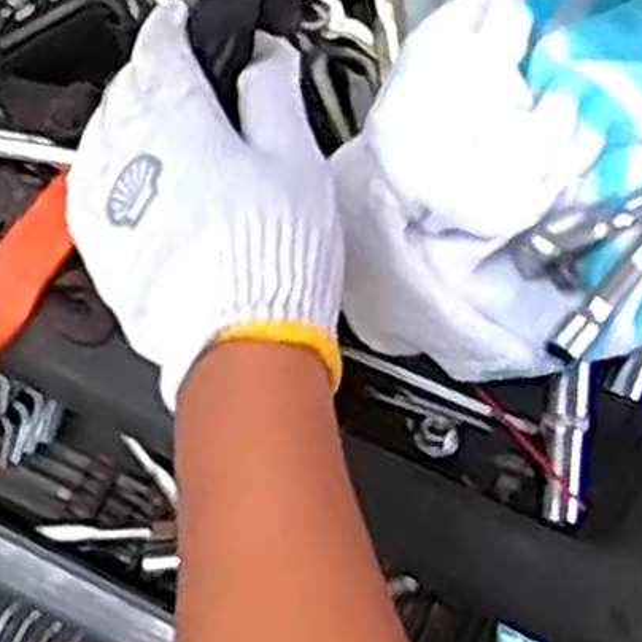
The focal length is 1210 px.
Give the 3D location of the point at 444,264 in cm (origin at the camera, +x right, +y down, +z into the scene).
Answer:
(5.2, -2.4, 51.4)

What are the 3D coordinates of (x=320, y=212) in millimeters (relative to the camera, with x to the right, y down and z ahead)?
(0, -39, 434)

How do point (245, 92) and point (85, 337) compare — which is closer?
point (245, 92)

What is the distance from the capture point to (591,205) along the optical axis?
0.533 meters

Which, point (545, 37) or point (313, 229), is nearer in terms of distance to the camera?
point (313, 229)

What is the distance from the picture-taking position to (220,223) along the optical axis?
0.426m

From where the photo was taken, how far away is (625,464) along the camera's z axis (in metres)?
0.553

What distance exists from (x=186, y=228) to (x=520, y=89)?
0.171m

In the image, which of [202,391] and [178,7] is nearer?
[202,391]

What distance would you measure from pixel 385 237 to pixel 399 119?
0.170 feet

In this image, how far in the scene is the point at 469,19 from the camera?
1.761ft

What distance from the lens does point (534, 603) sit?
0.533 metres

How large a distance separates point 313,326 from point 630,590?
0.672ft

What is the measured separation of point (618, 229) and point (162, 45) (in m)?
0.215

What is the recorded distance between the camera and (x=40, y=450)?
723 mm

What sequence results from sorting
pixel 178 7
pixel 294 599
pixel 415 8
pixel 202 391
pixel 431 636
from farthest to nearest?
pixel 431 636 > pixel 415 8 > pixel 178 7 > pixel 202 391 > pixel 294 599

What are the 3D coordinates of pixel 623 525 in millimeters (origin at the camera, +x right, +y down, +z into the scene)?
(130, 87, 535)

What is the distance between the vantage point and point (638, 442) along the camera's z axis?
0.563 m

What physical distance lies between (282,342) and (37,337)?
0.185m

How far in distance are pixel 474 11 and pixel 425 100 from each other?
2.41 inches

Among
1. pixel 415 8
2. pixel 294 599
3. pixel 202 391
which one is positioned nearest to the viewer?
pixel 294 599

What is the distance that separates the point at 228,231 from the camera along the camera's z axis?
16.71 inches

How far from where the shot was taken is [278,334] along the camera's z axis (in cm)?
40.7
